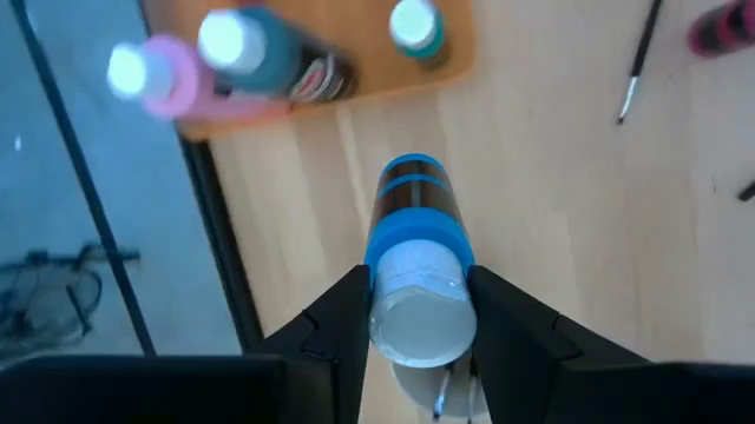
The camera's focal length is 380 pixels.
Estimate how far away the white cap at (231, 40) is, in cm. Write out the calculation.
Physical size: about 3.3 cm
Opposite edges: (200, 36), (265, 45)
Apparent size = sqrt((265 - 200)^2 + (45 - 36)^2) = 66 px
Distance from the camera = focal length * physical size / apparent size = 380 * 3.3 / 66 = 19.0 cm
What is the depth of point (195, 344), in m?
1.59
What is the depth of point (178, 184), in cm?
142.5
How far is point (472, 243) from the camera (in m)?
0.36
